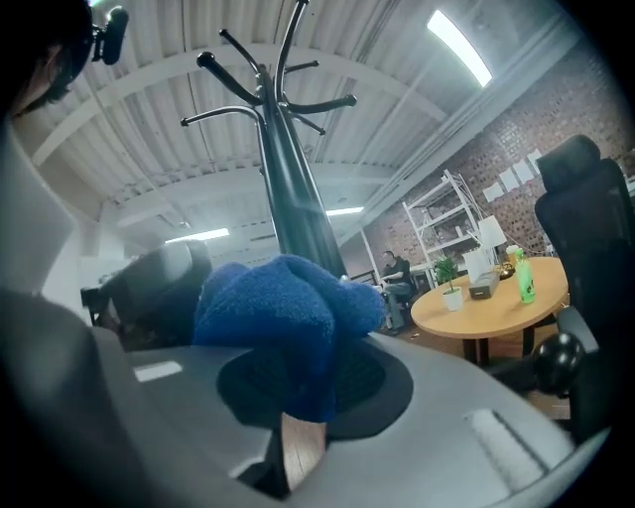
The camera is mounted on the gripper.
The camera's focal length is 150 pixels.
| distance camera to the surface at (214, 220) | 290.1 cm |
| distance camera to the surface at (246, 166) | 193.1 cm |
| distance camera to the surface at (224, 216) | 292.9 cm |
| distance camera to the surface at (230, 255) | 429.2 cm |
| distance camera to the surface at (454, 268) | 60.5 cm |
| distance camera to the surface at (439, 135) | 162.8 cm |
